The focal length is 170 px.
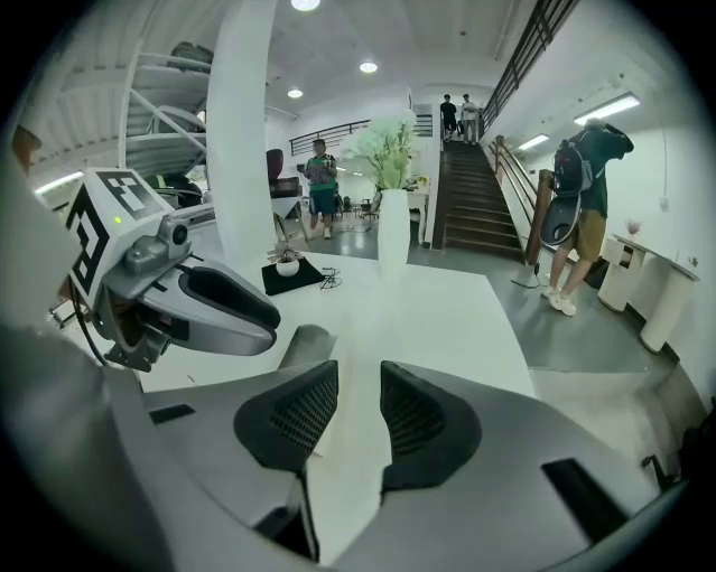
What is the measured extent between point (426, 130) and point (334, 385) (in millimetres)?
6030

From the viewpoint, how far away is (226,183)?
25.14 inches

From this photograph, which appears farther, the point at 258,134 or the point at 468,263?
the point at 468,263

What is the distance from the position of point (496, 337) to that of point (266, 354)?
0.369 meters

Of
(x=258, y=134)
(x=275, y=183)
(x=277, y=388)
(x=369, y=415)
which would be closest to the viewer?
(x=277, y=388)

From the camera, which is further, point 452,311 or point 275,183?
point 275,183

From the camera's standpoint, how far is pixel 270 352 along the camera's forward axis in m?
0.237

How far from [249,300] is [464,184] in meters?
3.707

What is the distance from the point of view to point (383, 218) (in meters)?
0.351

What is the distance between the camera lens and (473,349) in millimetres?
218

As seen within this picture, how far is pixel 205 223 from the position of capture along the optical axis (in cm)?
79.3

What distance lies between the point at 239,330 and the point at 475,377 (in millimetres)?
260

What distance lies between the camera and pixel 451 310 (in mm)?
305

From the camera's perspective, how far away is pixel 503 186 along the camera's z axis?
2314 mm

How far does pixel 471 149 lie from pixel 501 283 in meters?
4.010

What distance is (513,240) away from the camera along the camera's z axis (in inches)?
74.03

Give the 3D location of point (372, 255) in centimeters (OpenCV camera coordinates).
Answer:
(17.9, -37.2, 206.2)

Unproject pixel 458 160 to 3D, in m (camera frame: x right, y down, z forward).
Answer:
(2.238, -2.772, 2.904)

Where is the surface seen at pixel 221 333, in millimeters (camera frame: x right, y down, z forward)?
(-92, 32, 95)

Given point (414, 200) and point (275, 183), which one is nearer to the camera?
point (275, 183)

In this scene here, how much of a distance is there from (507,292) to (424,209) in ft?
5.006

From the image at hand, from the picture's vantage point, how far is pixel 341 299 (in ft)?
1.173

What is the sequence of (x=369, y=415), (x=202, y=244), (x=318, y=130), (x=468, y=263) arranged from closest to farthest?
(x=369, y=415) → (x=202, y=244) → (x=468, y=263) → (x=318, y=130)
